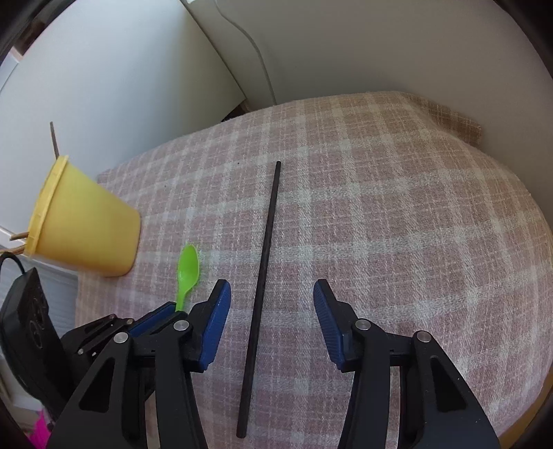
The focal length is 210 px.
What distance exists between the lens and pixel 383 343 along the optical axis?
0.208ft

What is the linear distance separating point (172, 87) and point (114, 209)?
0.32m

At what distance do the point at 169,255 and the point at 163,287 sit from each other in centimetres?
3.4

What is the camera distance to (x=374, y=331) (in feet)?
0.23

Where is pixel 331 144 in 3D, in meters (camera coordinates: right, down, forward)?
(0.053, -0.077, 0.178)

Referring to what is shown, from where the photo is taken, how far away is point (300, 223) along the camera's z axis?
0.16 meters

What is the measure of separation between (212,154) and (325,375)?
24.1cm

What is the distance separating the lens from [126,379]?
0.150ft

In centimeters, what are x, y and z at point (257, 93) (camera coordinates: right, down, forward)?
(-3.7, -32.4, 43.2)

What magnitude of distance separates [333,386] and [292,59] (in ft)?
1.38

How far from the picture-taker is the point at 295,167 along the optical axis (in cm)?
18.2

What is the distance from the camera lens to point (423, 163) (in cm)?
13.9

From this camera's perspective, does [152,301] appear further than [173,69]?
No

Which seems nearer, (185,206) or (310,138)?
(310,138)

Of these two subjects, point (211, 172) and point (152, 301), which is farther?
point (211, 172)

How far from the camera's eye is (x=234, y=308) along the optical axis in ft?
0.51

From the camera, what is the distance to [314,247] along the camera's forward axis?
15.1 cm

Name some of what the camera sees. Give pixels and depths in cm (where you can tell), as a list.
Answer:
- spoon [188,269]: 17.6 cm
- thin brown stick [54,138]
- pink checked cloth [380,207]: 14.3 cm
- yellow cup [86,228]
- long black chopstick [266,242]: 16.3 cm
